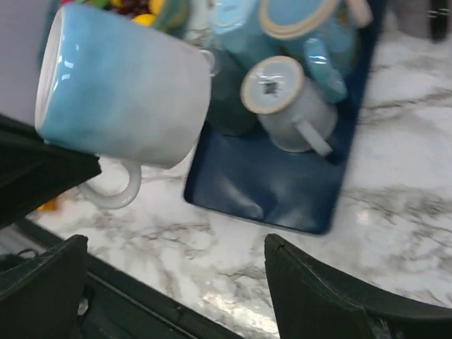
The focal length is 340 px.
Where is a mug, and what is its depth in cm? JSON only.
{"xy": [299, 120], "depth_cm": 36.0}
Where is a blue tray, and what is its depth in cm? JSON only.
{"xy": [243, 177], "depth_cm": 46.1}
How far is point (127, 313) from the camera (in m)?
0.533
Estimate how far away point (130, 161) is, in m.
0.226
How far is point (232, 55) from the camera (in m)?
0.419
